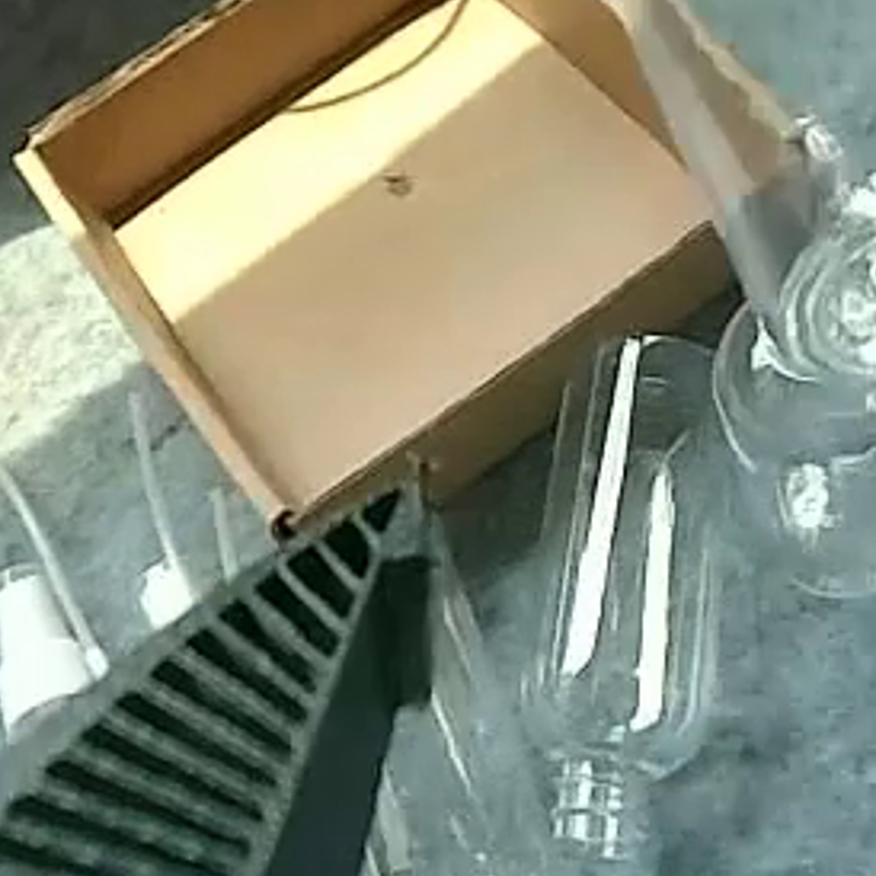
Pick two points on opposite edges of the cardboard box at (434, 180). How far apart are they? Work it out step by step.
True size ≈ 15.1 cm
Edges: (156, 368), (628, 50)
Apparent size = √((628 - 156)² + (368 - 50)²) = 569 px
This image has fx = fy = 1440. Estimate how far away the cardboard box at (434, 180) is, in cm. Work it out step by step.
Depth = focal length × true size / apparent size = 1440 × 15.1 / 569 = 38.2 cm
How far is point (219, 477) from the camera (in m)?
0.369
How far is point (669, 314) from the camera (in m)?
0.359
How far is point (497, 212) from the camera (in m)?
0.388
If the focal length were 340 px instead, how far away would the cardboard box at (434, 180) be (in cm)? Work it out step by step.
Depth = focal length × true size / apparent size = 340 × 15.1 / 569 = 9.0 cm
